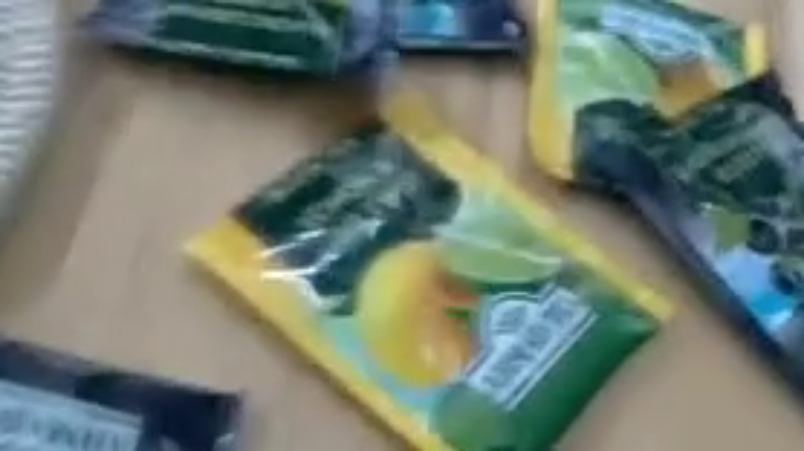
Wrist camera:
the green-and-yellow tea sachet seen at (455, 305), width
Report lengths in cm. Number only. 7.5
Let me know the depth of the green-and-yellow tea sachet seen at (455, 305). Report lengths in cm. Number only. 18.5
